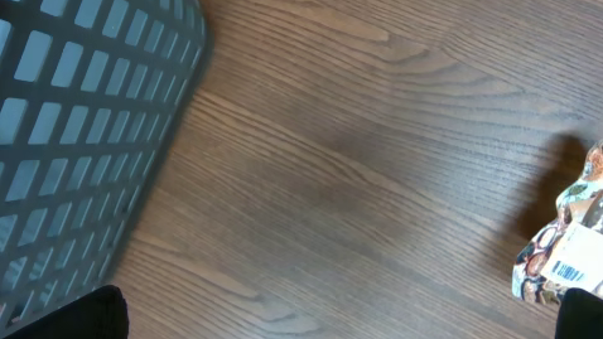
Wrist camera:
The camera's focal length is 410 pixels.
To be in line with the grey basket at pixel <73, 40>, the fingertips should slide 0.154 meters to the left.
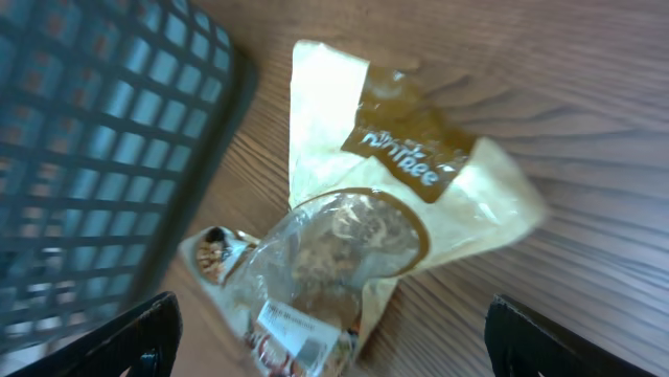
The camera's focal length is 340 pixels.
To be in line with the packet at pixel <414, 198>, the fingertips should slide 0.043 meters to the right.
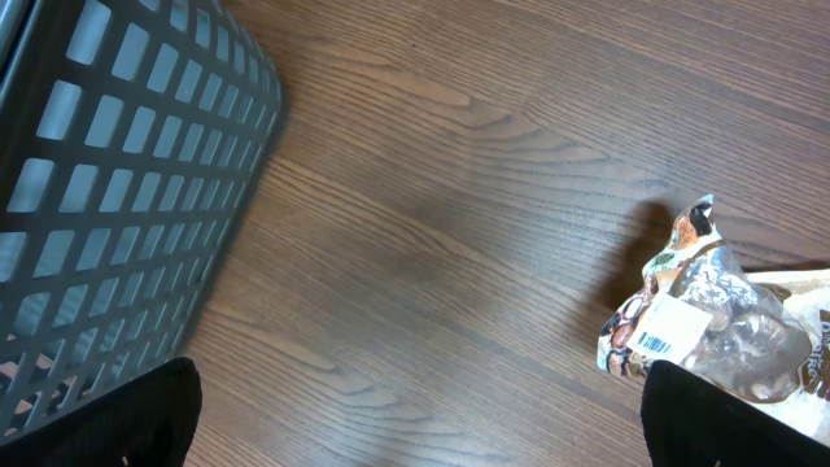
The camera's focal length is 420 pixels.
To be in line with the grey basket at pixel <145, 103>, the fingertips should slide 0.153 meters to the left.
